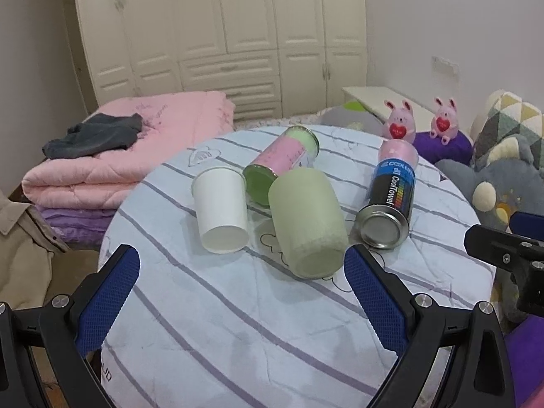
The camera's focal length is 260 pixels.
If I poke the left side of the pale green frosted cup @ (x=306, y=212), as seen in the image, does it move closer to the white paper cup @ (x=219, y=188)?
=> no
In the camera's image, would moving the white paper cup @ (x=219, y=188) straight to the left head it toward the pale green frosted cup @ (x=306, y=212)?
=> no
